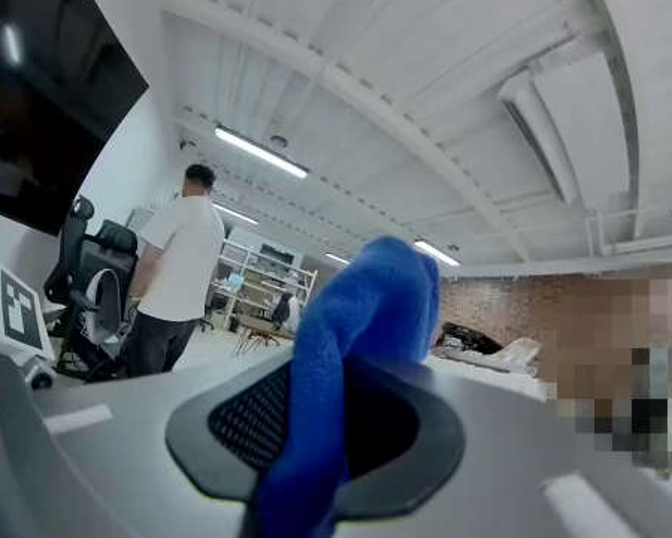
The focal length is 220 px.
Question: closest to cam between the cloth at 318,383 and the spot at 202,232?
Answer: I'd say the cloth at 318,383.

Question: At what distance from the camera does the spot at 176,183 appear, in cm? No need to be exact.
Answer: Depth: 324 centimetres.

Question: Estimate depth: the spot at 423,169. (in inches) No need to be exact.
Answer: It's about 96 inches away.

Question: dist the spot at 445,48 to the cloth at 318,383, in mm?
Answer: Roughly 1982 millimetres in a straight line.

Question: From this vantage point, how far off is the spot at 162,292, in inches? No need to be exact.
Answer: It's roughly 35 inches from the lens.

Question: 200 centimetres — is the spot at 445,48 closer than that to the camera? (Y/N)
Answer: Y

